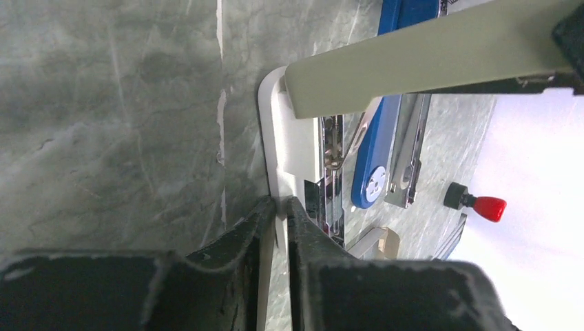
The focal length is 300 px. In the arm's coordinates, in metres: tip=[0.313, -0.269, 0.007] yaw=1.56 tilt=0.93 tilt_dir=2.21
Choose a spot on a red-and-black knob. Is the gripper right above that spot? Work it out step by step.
Red-and-black knob: pixel (489, 206)
Going straight down, the gripper lands at: (271, 198)
Offset right in the picture ~ 0.374 m
Offset up in the picture ~ -0.135 m
Picture right, in the arm's axes = (cos(yaw), sin(yaw)) = (cos(1.56), sin(1.56)) = (0.011, 1.000)
Picture up, in the arm's axes = (-sin(yaw), cos(yaw)) = (-1.000, 0.011)
Move = offset right * picture right + offset up * picture up = 0.374 * (0.011, 1.000) + (-0.135) * (-1.000, 0.011) = (0.139, 0.373) m
Target = tip + move = (0.313, -0.269) + (0.139, 0.373) = (0.452, 0.104) m
Length of the move = sqrt(0.139**2 + 0.373**2) = 0.398 m
Lined up (within 0.02 m)? 0.398 >= 0.02, so no
